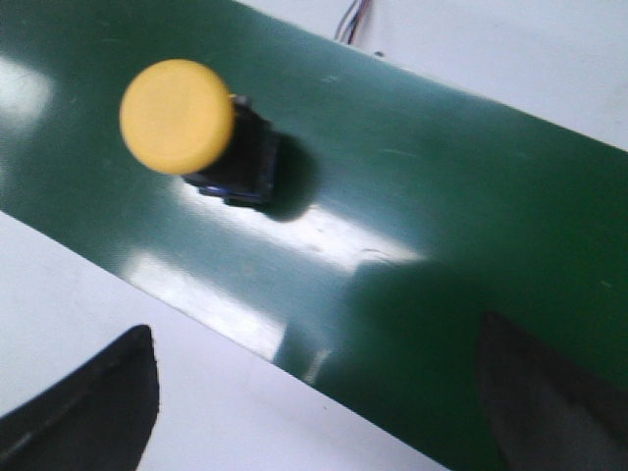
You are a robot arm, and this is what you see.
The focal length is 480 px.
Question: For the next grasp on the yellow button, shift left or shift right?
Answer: left

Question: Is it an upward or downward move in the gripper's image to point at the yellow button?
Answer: up

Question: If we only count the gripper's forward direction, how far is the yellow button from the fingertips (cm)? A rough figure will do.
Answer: around 5 centimetres

